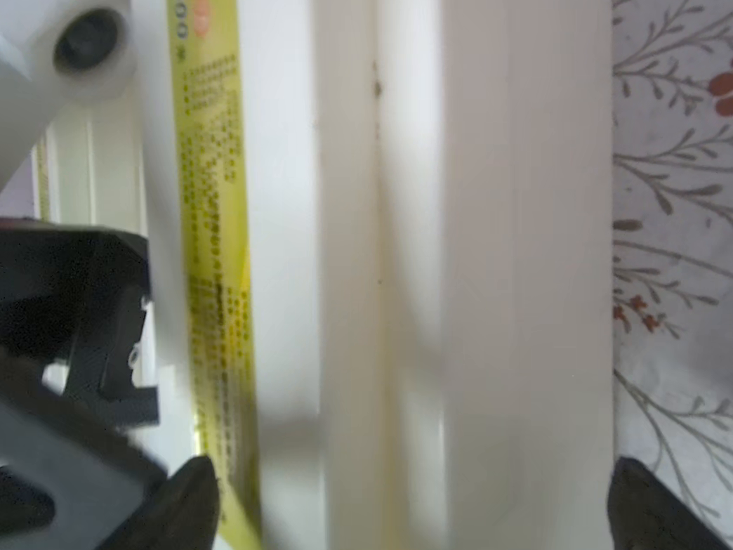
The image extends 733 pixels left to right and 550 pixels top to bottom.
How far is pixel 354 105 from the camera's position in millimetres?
76

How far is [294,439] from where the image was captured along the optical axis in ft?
0.291

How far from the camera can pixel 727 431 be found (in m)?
0.110

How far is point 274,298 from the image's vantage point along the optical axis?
0.291 feet

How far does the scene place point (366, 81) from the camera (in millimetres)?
77

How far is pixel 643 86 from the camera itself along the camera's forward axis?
0.111m

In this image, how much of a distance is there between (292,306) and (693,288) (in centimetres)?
9.7

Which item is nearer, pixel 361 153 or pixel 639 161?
pixel 361 153

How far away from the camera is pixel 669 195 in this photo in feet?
0.362

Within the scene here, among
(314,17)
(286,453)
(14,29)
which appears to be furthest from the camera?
(14,29)

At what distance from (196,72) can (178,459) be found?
91 millimetres

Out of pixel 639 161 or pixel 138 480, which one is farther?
pixel 639 161

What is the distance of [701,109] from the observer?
0.102 m

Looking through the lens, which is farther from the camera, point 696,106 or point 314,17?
point 696,106

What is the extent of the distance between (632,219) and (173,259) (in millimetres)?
118

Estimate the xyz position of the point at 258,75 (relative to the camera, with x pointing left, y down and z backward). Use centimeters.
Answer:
(1.9, -3.3, -8.3)

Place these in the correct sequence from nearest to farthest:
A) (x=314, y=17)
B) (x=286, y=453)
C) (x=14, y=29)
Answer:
(x=314, y=17) → (x=286, y=453) → (x=14, y=29)

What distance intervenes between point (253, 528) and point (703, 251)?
11.6 cm

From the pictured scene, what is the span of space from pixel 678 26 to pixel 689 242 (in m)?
0.049

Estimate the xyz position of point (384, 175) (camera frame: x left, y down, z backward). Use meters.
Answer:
(-0.003, -0.016, -0.081)

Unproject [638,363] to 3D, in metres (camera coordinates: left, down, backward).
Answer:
(-0.074, 0.022, -0.124)

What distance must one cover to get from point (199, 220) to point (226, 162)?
18mm

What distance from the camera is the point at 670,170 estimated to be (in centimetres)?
10.9
